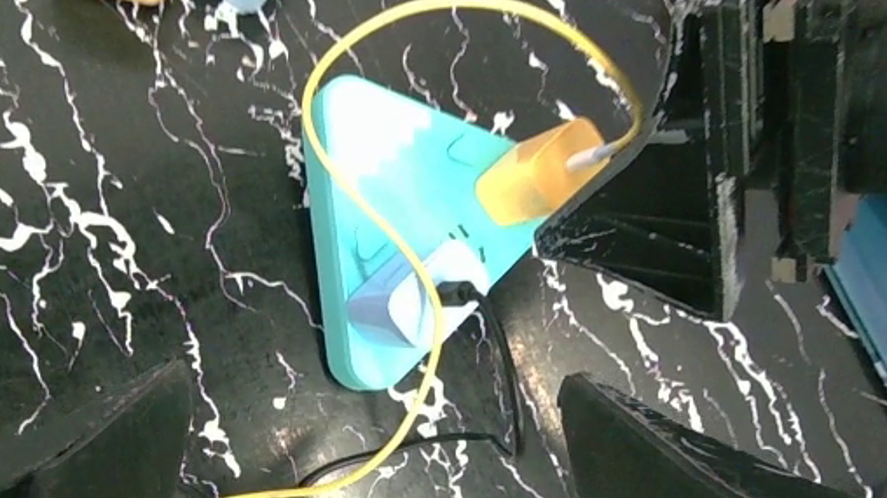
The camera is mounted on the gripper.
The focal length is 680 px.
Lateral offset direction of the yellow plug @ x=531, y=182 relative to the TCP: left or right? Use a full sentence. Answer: In this image, the yellow plug @ x=531, y=182 sits on the gripper's right.
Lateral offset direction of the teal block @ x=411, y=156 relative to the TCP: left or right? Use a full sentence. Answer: In this image, the teal block @ x=411, y=156 sits on the gripper's right.
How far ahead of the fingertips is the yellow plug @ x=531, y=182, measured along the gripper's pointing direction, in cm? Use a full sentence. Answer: Along the tool axis, the yellow plug @ x=531, y=182 sits beyond the tool tip by 14.1 cm.
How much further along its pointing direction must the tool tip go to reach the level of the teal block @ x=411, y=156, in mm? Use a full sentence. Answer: Looking down the gripper's axis, the fingertips are behind the teal block @ x=411, y=156 by 158 mm.
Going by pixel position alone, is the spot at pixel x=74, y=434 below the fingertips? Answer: Yes.
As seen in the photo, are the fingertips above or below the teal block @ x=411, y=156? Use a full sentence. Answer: The fingertips appear below the teal block @ x=411, y=156 in the photo.
